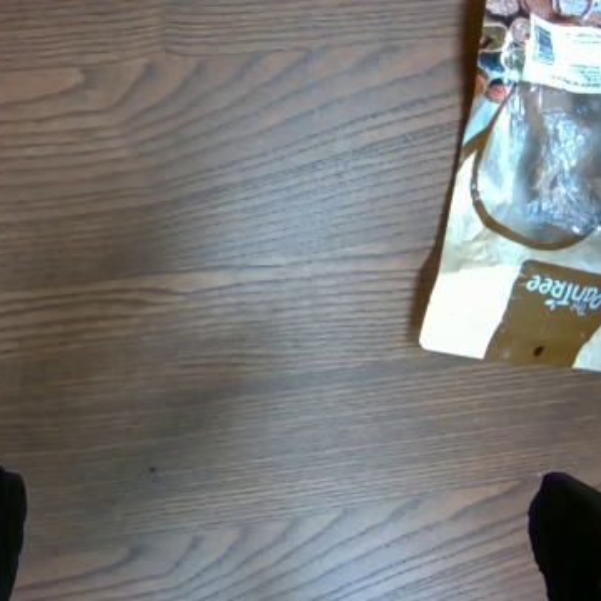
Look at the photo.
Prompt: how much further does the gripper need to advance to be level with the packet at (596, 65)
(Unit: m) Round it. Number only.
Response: 0.29

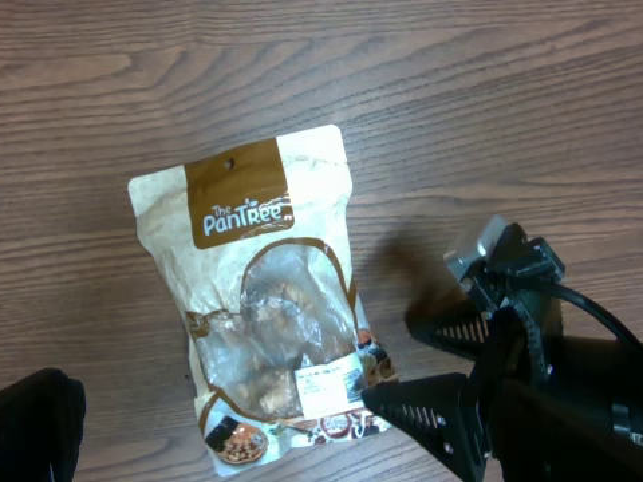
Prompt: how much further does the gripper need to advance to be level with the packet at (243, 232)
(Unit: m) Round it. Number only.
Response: 0.19

